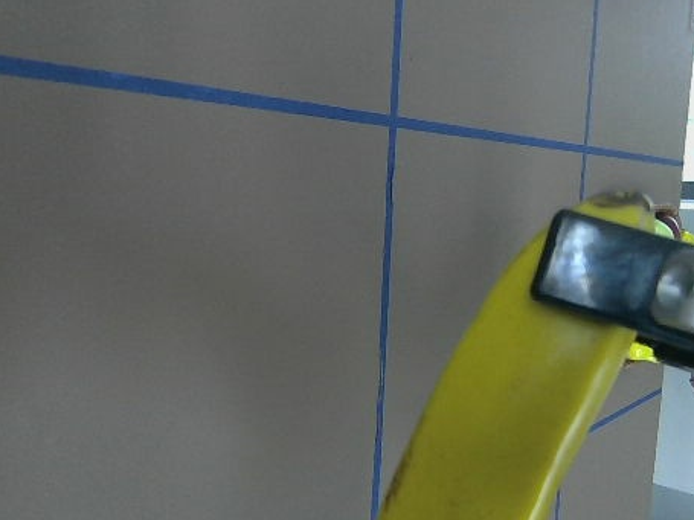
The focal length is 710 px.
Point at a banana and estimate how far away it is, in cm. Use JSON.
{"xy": [498, 369], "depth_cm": 16.3}
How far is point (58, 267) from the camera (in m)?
0.41
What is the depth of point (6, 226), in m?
0.39
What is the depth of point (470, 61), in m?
0.70
